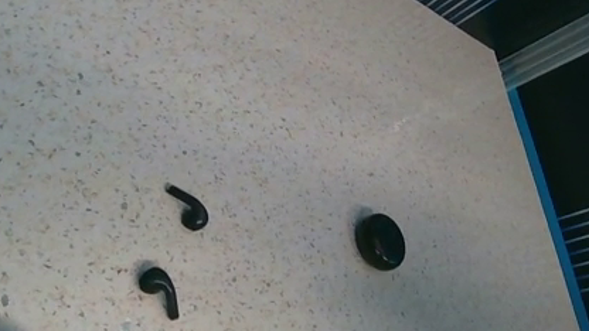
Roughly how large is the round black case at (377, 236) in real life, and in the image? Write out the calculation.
True size ≈ 4.6 cm
Opposite edges: (367, 217), (393, 267)
Size in pixels = √((393 − 367)² + (267 − 217)²) = 56 px
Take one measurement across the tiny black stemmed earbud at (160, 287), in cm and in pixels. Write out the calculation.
True size ≈ 2.7 cm
Opposite edges: (144, 271), (178, 306)
Size in pixels = √((178 − 144)² + (306 − 271)²) = 49 px
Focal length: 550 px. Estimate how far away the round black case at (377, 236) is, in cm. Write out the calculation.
Depth = focal length × true size / size in pixels = 550 × 4.6 / 56 = 45.2 cm
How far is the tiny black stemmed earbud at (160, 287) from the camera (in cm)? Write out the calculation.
Depth = focal length × true size / size in pixels = 550 × 2.7 / 49 = 30.3 cm
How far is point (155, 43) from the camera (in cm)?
38.2
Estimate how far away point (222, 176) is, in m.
0.383
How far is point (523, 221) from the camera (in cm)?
71.4
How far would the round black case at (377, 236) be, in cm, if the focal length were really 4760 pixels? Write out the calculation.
Depth = focal length × true size / size in pixels = 4760 × 4.6 / 56 = 391.0 cm
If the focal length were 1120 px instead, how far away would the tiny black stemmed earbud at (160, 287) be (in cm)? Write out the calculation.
Depth = focal length × true size / size in pixels = 1120 × 2.7 / 49 = 61.7 cm
